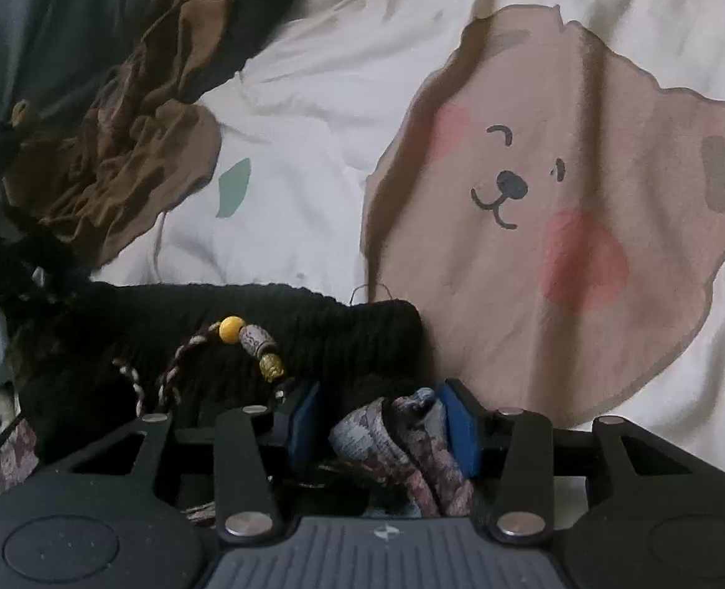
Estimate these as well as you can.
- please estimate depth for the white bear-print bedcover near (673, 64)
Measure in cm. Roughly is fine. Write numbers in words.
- Fifteen centimetres
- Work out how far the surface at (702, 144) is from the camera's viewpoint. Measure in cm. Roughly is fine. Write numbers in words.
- Thirteen centimetres
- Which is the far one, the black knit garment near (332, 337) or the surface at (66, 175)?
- The surface at (66, 175)
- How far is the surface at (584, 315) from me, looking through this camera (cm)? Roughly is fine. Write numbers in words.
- Fourteen centimetres
